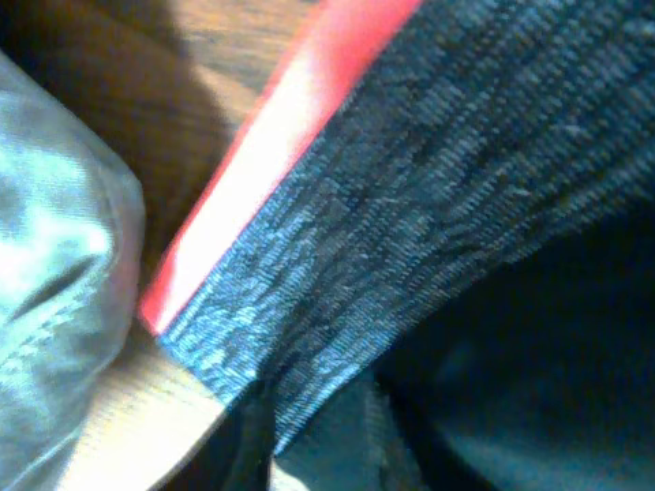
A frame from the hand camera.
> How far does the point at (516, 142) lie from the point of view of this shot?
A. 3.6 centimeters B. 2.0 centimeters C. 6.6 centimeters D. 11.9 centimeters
C
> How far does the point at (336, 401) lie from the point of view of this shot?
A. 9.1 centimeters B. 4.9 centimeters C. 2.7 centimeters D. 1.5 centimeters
A
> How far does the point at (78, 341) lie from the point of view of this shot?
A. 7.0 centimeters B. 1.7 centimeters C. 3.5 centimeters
A
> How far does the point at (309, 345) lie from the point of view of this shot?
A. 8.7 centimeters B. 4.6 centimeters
A
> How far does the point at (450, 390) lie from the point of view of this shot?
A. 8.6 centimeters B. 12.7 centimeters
A
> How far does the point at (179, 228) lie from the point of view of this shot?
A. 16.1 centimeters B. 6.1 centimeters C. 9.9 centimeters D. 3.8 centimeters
C
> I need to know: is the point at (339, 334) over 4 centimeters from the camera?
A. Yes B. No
A
